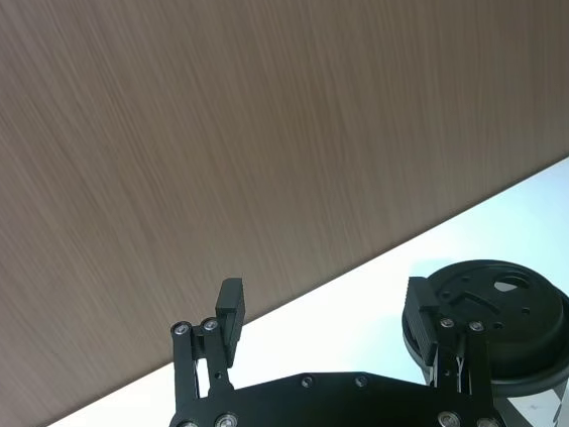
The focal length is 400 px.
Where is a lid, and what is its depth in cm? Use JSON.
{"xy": [535, 331], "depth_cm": 18.1}
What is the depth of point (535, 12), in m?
0.46
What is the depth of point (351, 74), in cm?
38.3
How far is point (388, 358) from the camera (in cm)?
32.7
